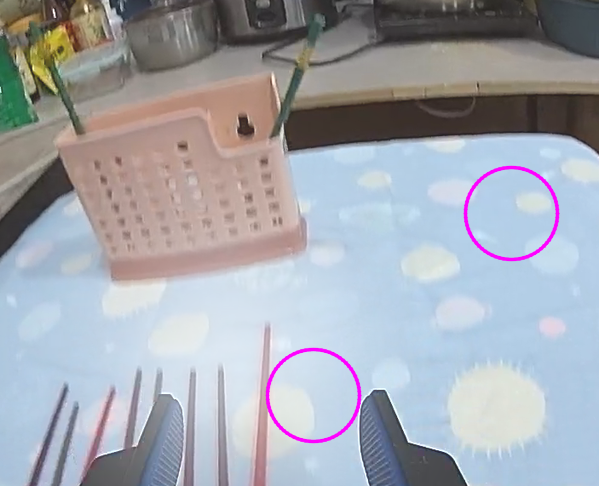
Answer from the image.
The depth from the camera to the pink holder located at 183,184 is 42.0cm.
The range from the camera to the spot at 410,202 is 50.0cm.
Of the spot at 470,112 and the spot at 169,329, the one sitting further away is the spot at 470,112.
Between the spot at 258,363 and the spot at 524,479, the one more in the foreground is the spot at 524,479.
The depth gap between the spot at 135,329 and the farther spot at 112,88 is 50.2cm.
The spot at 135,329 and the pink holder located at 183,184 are 12.7cm apart.
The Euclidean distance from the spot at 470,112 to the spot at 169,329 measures 58.2cm.
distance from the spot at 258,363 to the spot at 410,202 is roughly 22.8cm
